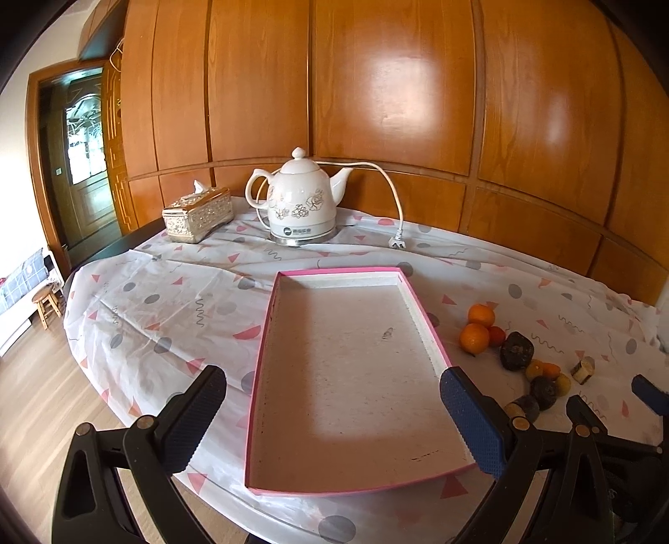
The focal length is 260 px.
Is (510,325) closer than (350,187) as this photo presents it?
Yes

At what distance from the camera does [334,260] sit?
16.78 inches

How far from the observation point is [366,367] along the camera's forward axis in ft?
0.878

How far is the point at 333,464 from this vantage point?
0.180 meters

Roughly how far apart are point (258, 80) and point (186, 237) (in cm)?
46.4

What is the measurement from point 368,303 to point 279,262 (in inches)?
6.95

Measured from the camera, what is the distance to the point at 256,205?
53.4 centimetres

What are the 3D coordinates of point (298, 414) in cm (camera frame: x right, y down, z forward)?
(-3.2, 11.5, 22.0)

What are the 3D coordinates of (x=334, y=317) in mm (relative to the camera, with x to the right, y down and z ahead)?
(2, 33, 335)

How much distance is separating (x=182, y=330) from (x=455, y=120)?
0.622m

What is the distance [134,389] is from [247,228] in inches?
18.40

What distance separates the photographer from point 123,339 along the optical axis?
0.287m

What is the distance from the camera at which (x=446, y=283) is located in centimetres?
40.5

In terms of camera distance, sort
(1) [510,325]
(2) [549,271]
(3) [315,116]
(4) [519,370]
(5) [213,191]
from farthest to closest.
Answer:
(5) [213,191]
(3) [315,116]
(2) [549,271]
(1) [510,325]
(4) [519,370]

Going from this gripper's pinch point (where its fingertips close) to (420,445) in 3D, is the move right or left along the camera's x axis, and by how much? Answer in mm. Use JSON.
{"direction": "right", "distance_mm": 79}

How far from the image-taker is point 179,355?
275 mm

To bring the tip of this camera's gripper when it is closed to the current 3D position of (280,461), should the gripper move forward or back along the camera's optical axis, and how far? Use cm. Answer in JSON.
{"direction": "forward", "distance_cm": 5.0}

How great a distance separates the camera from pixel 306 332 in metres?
0.312

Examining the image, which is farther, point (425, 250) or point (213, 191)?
point (213, 191)

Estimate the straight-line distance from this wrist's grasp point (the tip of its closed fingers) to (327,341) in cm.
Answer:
17.2

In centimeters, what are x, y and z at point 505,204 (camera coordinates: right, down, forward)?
(37.9, -19.2, 44.6)

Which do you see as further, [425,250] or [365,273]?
[425,250]

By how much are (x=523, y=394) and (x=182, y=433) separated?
1.077ft

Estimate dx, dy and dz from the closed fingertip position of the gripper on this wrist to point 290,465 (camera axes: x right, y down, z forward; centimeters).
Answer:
(-3.5, 11.1, 4.8)

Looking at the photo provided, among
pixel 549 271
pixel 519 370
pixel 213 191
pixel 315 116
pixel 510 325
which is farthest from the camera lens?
pixel 213 191

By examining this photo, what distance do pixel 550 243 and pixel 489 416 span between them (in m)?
0.603

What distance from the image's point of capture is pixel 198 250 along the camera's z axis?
0.516m
